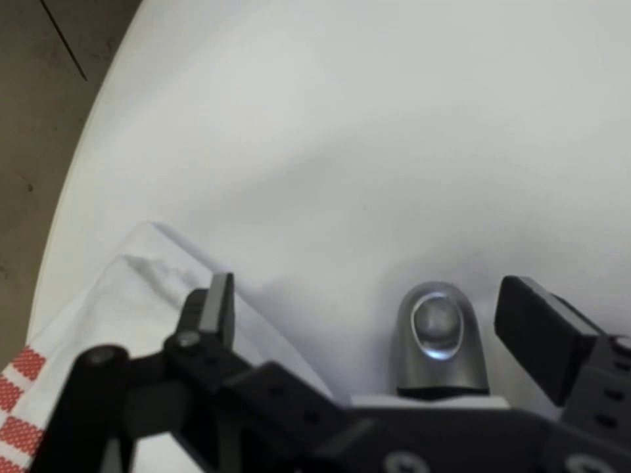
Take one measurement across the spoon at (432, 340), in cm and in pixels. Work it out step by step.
True size ≈ 2.9 cm
Opposite edges: (392, 344), (480, 336)
Size in the image = √((480 - 392)² + (344 - 336)²) = 88 px
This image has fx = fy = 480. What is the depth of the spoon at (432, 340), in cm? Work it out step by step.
Depth = focal length · true size / size in the image = 480 · 2.9 / 88 = 15.8 cm
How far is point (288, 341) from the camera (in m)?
0.199
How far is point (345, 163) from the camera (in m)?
0.186
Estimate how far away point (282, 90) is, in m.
0.189
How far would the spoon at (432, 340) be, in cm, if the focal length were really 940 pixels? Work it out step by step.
Depth = focal length · true size / size in the image = 940 · 2.9 / 88 = 31.0 cm
